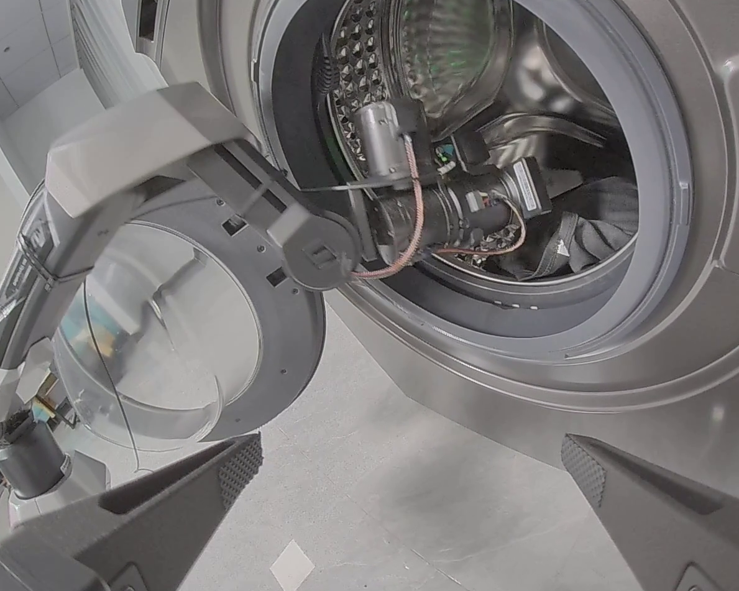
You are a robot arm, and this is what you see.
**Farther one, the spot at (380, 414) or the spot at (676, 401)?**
That's the spot at (380, 414).

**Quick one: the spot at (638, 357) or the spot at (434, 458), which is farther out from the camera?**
The more distant is the spot at (434, 458).

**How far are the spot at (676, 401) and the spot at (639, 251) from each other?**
13.5 cm

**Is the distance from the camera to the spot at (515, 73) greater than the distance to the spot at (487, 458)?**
no

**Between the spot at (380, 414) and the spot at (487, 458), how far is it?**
Close to 26.4 cm.

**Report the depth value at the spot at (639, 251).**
12.1 cm or so.

